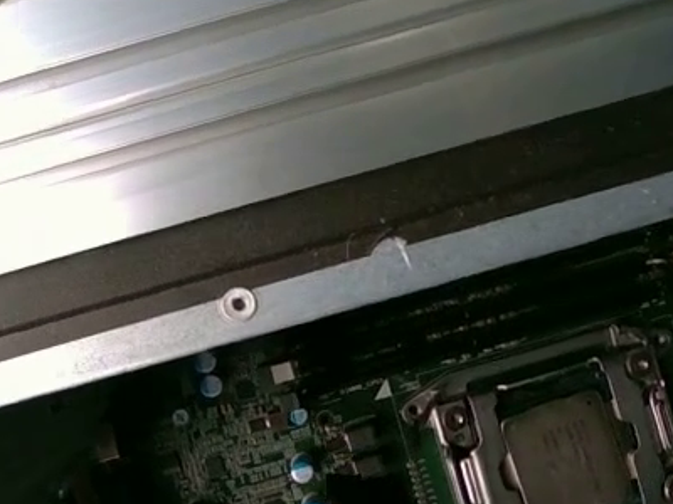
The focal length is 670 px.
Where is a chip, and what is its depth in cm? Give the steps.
Pixel: (562, 461)
Edges: (517, 484), (621, 441)
Span in pixels = sqrt((621 - 517)^2 + (484 - 441)^2) = 113 px
True span: about 4.0 cm
Depth = focal length * true span / span in pixels = 670 * 4.0 / 113 = 23.7 cm
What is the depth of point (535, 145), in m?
0.097
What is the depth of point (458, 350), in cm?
24.2
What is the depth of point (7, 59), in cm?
27.3
